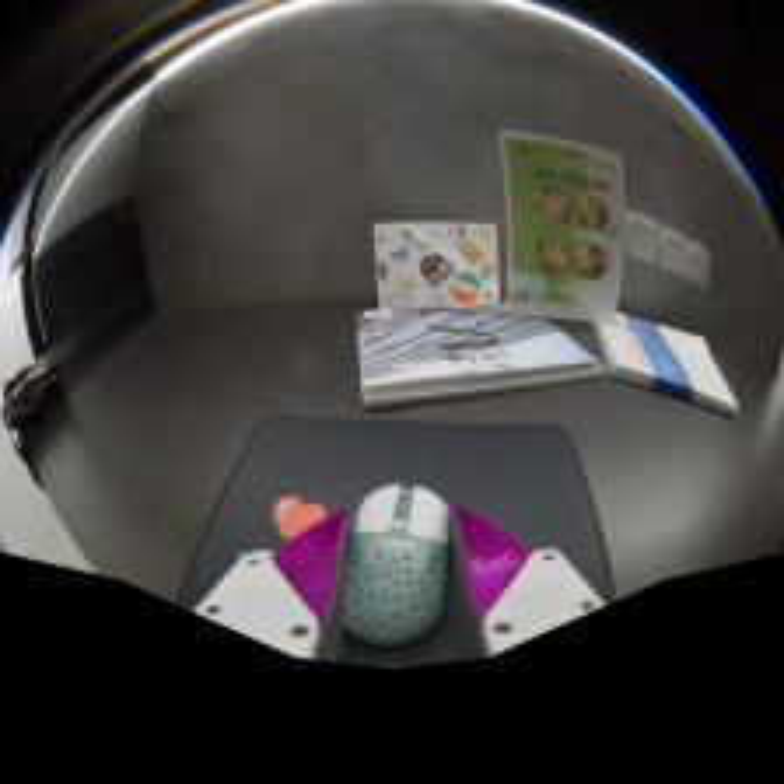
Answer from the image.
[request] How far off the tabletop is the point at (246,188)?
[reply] Approx. 26.3 cm.
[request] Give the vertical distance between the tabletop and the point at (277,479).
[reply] Approx. 0.0 cm.
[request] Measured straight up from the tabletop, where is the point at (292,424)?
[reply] Approx. 0.0 cm.
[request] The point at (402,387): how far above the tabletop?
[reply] Approx. 1.7 cm.
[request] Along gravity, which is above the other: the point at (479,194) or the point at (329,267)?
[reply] The point at (479,194).
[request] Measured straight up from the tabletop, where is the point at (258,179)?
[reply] Approx. 27.6 cm.
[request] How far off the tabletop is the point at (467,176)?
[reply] Approx. 23.9 cm.
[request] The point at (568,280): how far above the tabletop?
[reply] Approx. 8.3 cm.
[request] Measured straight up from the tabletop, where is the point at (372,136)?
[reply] Approx. 32.1 cm.
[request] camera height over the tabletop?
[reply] Approx. 19.3 cm.
